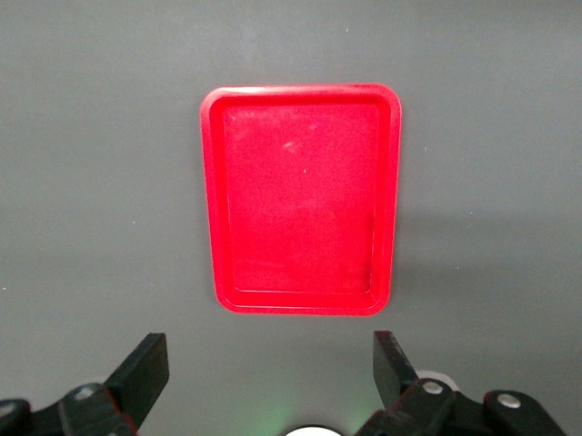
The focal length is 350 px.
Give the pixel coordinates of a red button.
I can't find the red button in this picture.
